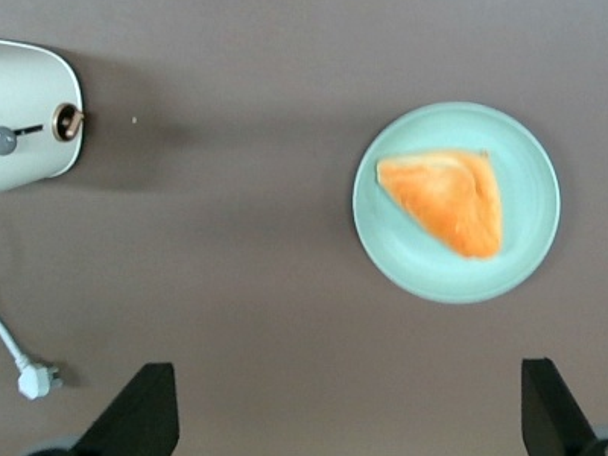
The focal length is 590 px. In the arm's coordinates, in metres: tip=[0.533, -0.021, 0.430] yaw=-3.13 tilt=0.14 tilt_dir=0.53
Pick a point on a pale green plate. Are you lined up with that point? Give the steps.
Pale green plate: pixel (406, 253)
Going straight down, the gripper lands at: (435, 123)
Gap right in the picture ≈ -0.031 m
Gap up in the picture ≈ -0.132 m
Picture right, in the arm's axes = (cos(yaw), sin(yaw)) = (cos(-3.13), sin(-3.13)) = (-1.000, -0.012)
Picture up, in the arm's axes = (-sin(yaw), cos(yaw)) = (0.012, -1.000)
Move = gap right × picture right + gap up × picture up = -0.031 × (-1.000, -0.012) + (-0.132) × (0.012, -1.000) = (0.029, 0.132) m
Goal = tip + move = (0.533, -0.021) + (0.029, 0.132) = (0.562, 0.111) m
Length of the move = √(0.029² + 0.132²) = 0.135 m
Lined up (within 0.02 m)? 0.135 ≥ 0.02, so no
